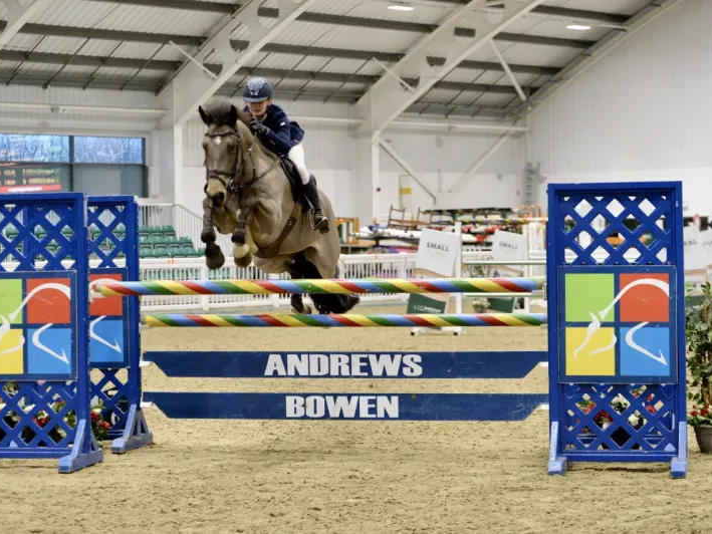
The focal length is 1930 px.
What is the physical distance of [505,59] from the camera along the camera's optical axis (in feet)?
167

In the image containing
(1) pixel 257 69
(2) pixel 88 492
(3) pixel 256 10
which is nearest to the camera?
(2) pixel 88 492

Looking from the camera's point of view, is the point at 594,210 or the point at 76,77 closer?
the point at 594,210

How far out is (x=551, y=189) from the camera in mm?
9484

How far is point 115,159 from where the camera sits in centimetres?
4439

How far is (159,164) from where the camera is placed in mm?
44749

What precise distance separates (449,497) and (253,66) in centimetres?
3703

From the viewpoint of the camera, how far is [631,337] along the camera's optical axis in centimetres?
937

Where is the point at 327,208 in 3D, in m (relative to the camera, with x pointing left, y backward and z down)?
(0.21, -14.24, -0.43)

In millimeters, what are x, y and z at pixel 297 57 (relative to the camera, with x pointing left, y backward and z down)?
(1363, -45244, -4900)

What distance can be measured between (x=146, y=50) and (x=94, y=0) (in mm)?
4912

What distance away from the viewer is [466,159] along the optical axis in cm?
5631

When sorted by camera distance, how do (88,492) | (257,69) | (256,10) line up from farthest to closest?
1. (257,69)
2. (256,10)
3. (88,492)

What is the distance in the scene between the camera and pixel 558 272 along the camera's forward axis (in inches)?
376

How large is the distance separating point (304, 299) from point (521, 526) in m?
19.3

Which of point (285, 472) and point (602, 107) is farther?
point (602, 107)

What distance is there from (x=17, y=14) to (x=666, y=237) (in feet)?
80.8

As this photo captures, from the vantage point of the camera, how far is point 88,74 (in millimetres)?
42433

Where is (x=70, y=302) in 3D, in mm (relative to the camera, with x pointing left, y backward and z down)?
(1453, -9842, 182)

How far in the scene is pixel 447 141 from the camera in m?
55.5

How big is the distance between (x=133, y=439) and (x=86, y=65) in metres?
31.2

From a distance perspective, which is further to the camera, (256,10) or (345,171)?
(345,171)

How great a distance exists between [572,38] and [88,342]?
4216cm
